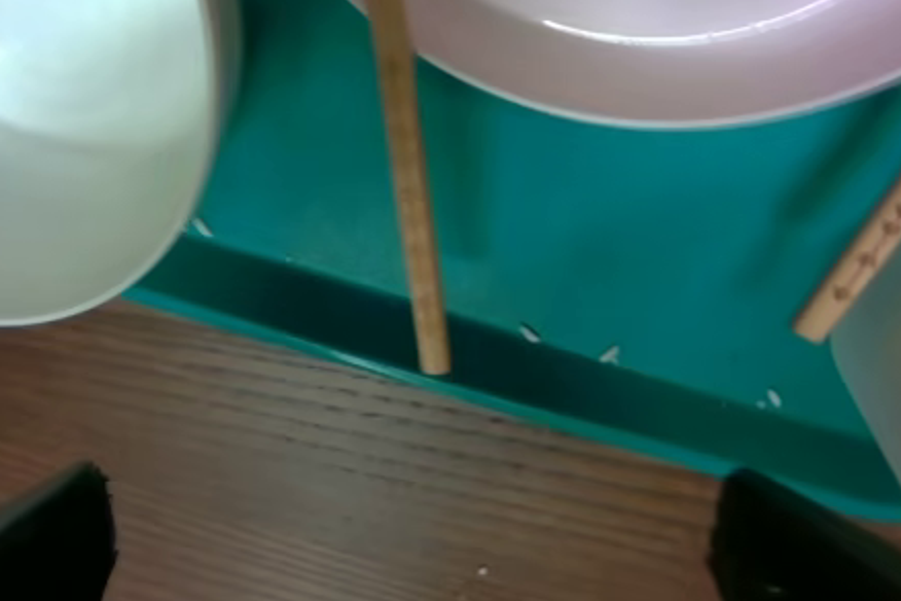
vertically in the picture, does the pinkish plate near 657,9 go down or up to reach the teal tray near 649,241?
Down.

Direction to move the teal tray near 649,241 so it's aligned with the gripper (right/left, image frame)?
Left.

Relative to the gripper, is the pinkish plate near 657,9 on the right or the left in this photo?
Right.

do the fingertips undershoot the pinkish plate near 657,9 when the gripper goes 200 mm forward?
No.

